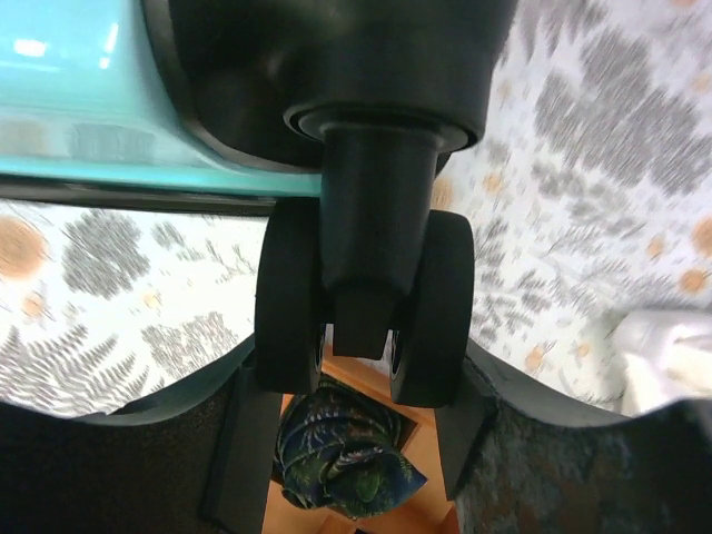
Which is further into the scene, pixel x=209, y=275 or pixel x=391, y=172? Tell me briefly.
I'd go with pixel x=209, y=275.
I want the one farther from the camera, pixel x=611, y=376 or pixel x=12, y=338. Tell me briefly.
The more distant is pixel x=611, y=376.
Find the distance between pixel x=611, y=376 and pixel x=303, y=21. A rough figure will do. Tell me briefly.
My estimate is 38cm.
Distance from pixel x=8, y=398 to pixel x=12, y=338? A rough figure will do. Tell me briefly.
Approximately 4cm.
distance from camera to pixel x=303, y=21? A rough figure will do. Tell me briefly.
Looks like 7cm.
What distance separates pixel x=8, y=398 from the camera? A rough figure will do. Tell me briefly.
I'd estimate 30cm.
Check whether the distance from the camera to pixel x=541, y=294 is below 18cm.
no
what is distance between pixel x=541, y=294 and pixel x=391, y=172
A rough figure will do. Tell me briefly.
I'd say 29cm.
